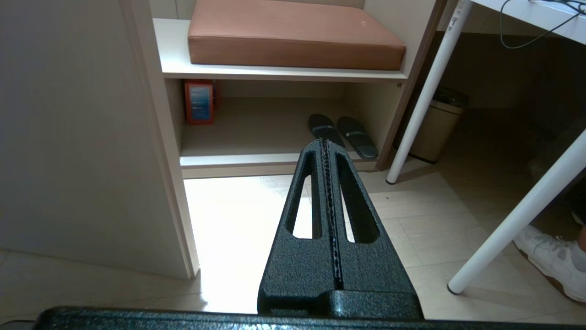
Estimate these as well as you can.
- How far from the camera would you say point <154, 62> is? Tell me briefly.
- 45.5 cm from the camera.
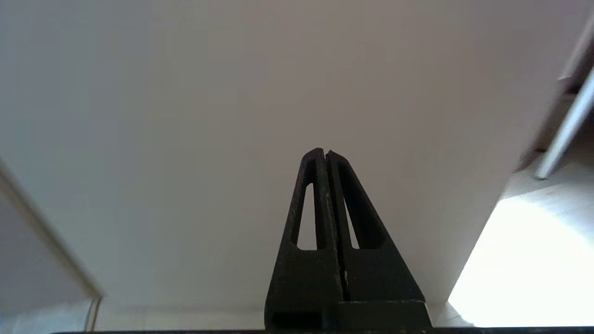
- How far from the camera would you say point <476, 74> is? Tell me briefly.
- 43.3 cm from the camera.
